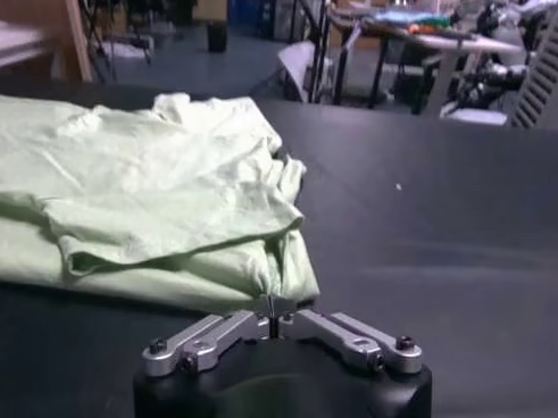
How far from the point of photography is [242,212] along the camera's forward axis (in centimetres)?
28.9

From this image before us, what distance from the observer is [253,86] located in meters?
3.66

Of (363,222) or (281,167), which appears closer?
(363,222)

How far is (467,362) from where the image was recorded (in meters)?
0.23

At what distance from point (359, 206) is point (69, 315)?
0.862 feet

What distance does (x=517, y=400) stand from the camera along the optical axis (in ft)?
0.69

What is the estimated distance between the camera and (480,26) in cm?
226.5

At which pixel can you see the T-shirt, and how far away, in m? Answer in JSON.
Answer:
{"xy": [113, 182], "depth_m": 0.334}

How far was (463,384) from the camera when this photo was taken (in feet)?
0.70

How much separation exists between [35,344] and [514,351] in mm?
287

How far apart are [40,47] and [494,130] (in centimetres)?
116.7

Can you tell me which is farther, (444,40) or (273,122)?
(444,40)

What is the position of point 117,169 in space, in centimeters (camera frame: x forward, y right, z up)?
(35.1, -15.7, 3.8)

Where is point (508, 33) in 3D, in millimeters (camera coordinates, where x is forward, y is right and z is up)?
(2196, 1283, 985)

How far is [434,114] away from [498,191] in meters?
1.34

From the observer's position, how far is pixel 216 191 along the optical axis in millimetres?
312

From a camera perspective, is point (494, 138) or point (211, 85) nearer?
point (494, 138)

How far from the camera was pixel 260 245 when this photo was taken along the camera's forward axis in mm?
263
